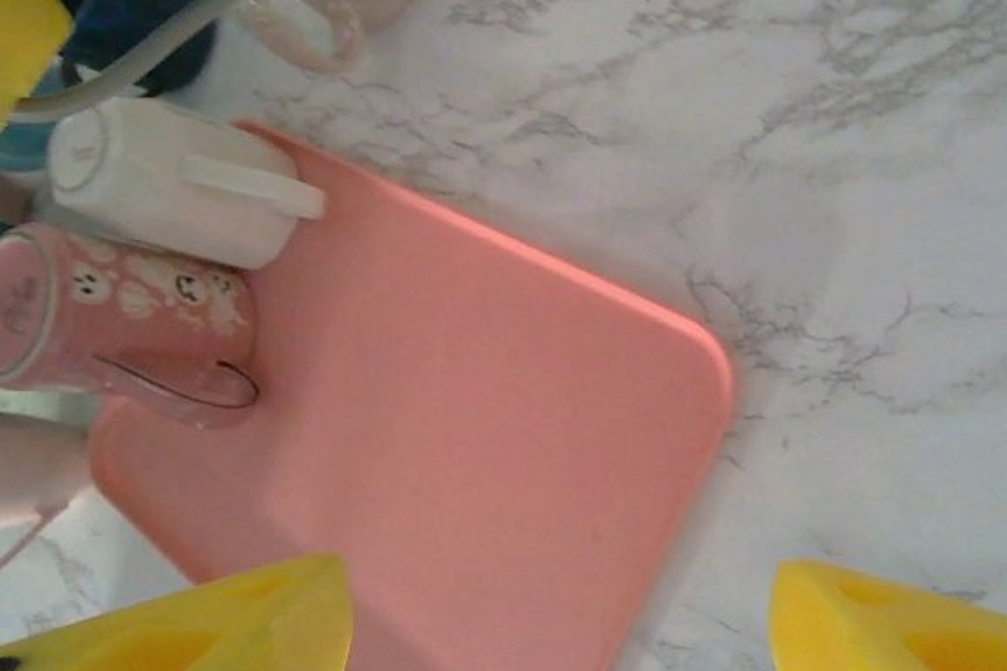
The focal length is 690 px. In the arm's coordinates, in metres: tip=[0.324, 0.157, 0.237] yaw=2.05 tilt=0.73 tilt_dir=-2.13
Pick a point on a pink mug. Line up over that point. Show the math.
Pink mug: at (122, 331)
Spot straight below the gripper: (775, 497)
Error right in the picture ~ -0.307 m
Error up in the picture ~ 0.078 m
Picture right, in the arm's axes = (cos(yaw), sin(yaw)) = (cos(2.05), sin(2.05)) = (-0.461, 0.887)
Picture up, in the arm's axes = (-sin(yaw), cos(yaw)) = (-0.887, -0.461)
Move = error right * picture right + error up * picture up = -0.307 * (-0.461, 0.887) + 0.078 * (-0.887, -0.461) = (0.072, -0.308) m
New position = tip + move = (0.324, 0.157) + (0.072, -0.308) = (0.396, -0.151) m
Length of the move = sqrt(0.072**2 + (-0.308)**2) = 0.316 m
Already lined up (within 0.02 m)? 0.316 >= 0.02, so no
